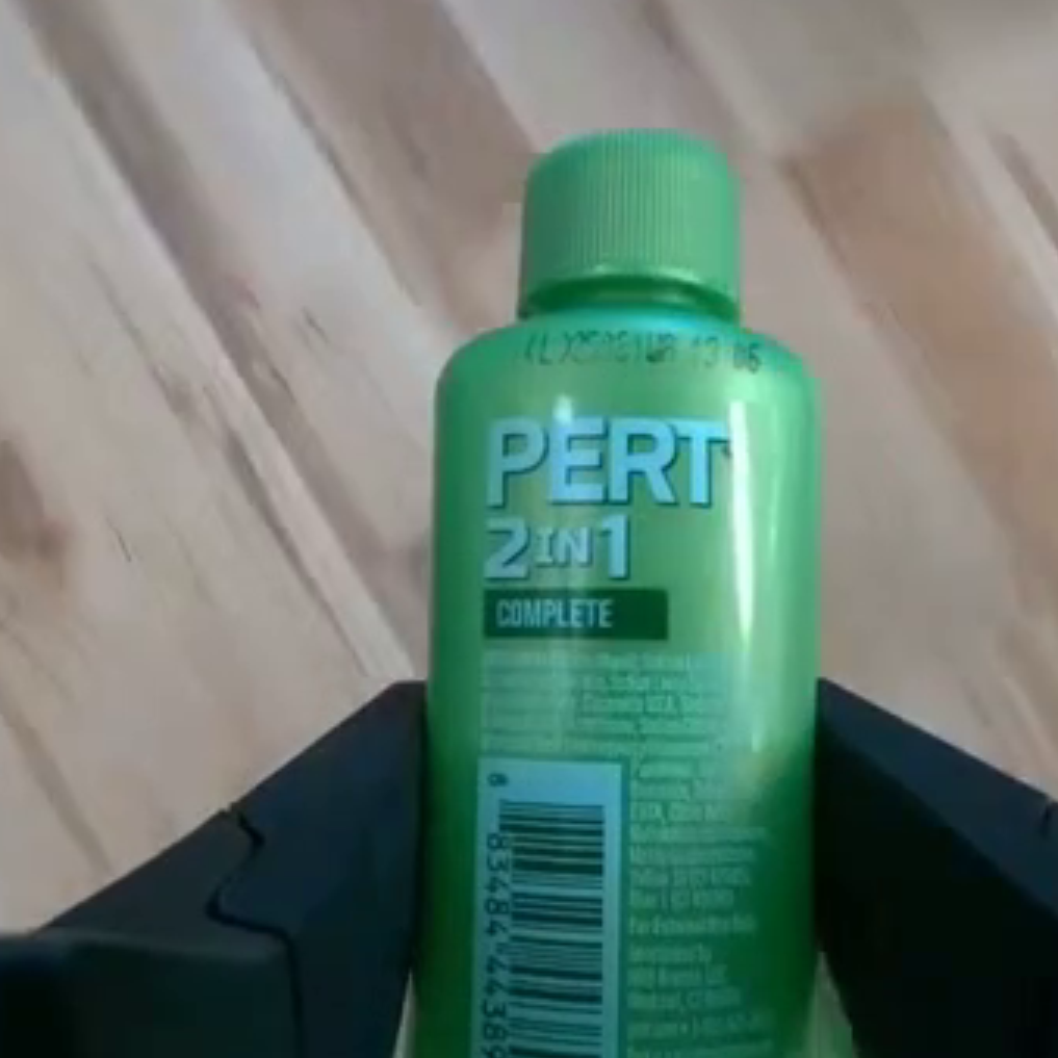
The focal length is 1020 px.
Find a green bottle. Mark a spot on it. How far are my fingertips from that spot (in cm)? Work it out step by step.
Where the fingertips would meet: at (621, 711), depth ≈ 10.9 cm
Green bottle: at (622, 603), depth ≈ 8.3 cm
Ahead = object depth - fingertip depth = 8.3 - 10.9 = -2.6 cm
Right of the fingertips ≈ -0.2 cm
Down from the fingertips ≈ -1.3 cm
Straight-line distance = √(ahead² + right² + down²) = √((-2.6)² + (-0.2)² + (-1.3)²) = 2.9 cm
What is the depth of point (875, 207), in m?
0.229
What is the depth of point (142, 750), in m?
0.238
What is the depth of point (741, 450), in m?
0.087
